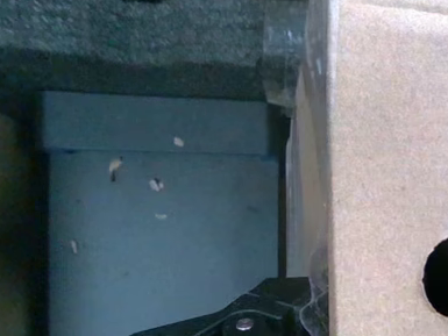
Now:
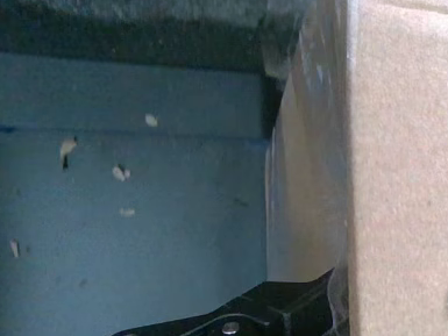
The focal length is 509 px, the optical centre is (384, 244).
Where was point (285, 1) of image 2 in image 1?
[277, 46]
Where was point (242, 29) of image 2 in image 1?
[245, 68]
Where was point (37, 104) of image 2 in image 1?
[92, 130]
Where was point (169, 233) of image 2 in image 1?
[194, 232]
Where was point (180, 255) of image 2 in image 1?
[203, 251]
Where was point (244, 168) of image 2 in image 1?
[255, 178]
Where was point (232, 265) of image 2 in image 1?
[245, 260]
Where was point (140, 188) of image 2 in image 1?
[171, 197]
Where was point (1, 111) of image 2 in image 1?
[65, 137]
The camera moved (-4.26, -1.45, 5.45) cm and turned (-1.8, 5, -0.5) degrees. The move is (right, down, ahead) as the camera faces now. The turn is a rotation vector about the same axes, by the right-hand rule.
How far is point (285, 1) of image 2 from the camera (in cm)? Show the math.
Match in image 1: (277, 46)
Lens distortion: small
Corrected for the turn = (277, 46) rotated by (1.8, -5, 0.5) degrees = (230, 21)
Shift in x = 230 - 285 = -55 px
Pixels from centre = 230 - 384 = -154 px
Depth = (focal length × move right - pixels from centre × move ahead) / shift = (509 × (-4.26) - (-154) × 5.45) / (-55) = (-2168.34 - (-839.3)) / (-55) = -1329.04 / (-55) = 24.2 cm
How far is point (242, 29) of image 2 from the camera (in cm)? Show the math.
Match in image 1: (245, 68)
Lens distortion: small
Corrected for the turn = (245, 68) rotated by (1.8, -5, 0.5) degrees = (196, 43)
Shift in x = 196 - 242 = -46 px
Pixels from centre = 196 - 384 = -188 px
Depth = (focal length × move right - pixels from centre × move ahead) / shift = (509 × (-4.26) - (-188) × 5.45) / (-46) = (-2168.34 - (-1024.6)) / (-46) = -1143.74 / (-46) = 24.9 cm
